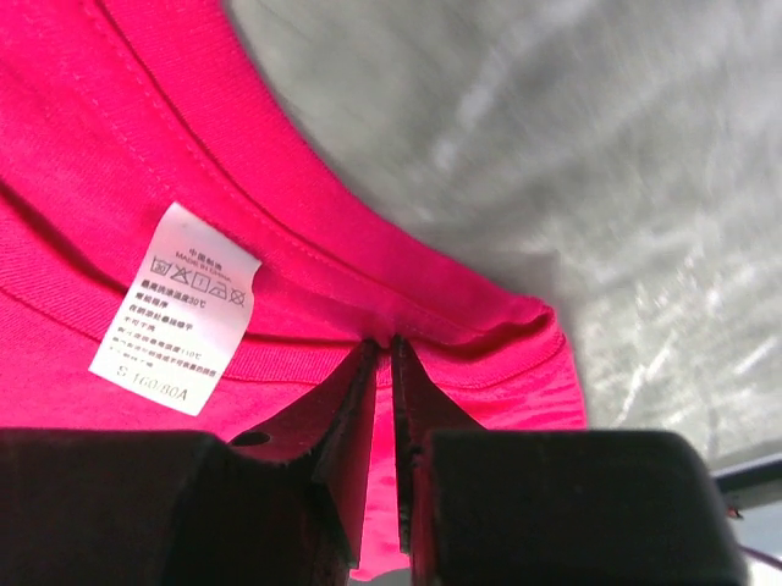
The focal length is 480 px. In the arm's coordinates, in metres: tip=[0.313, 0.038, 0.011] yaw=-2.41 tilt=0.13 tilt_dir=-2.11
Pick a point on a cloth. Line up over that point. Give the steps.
Cloth: at (137, 109)
Spot straight below the gripper: (383, 350)
Offset right in the picture ≈ -0.042 m
Offset up in the picture ≈ 0.081 m
Picture right, in the arm's axes = (cos(yaw), sin(yaw)) = (cos(-2.41), sin(-2.41)) = (-0.744, -0.668)
Picture up, in the arm's axes = (-sin(yaw), cos(yaw)) = (0.668, -0.744)
Move = offset right * picture right + offset up * picture up = -0.042 * (-0.744, -0.668) + 0.081 * (0.668, -0.744) = (0.085, -0.032) m
New position = tip + move = (0.313, 0.038) + (0.085, -0.032) = (0.398, 0.006) m
Length of the move = sqrt(0.085^2 + (-0.032)^2) = 0.091 m
Lined up already (within 0.02 m)? 0.091 >= 0.02, so no
